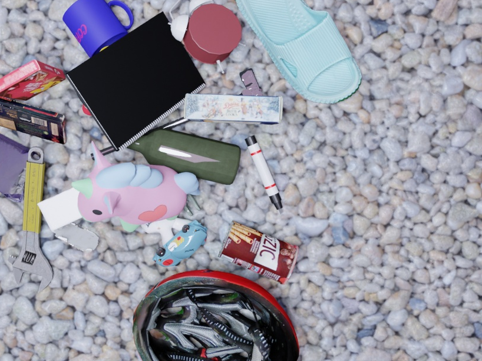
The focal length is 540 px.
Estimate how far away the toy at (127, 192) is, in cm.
85.2
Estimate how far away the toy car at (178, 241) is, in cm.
94.5
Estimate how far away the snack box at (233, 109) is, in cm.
86.9
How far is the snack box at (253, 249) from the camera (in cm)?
92.7
